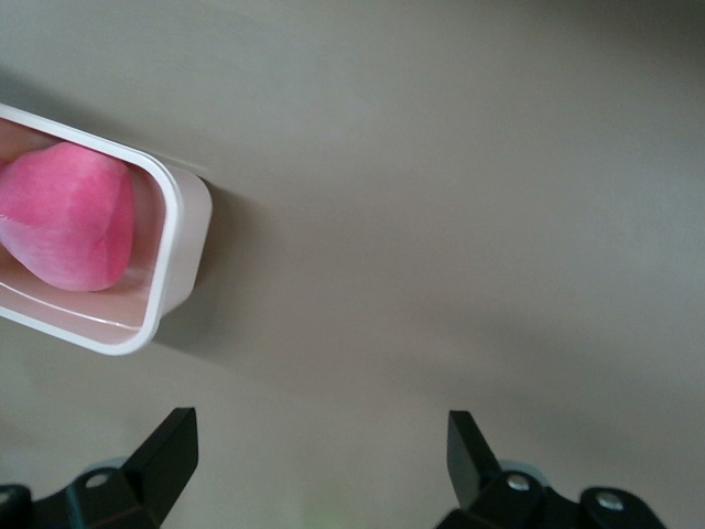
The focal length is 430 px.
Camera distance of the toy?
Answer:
47.7 centimetres.
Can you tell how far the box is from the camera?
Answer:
48.5 centimetres.
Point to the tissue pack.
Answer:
I'd need a view that shows the tissue pack, and this one doesn't.
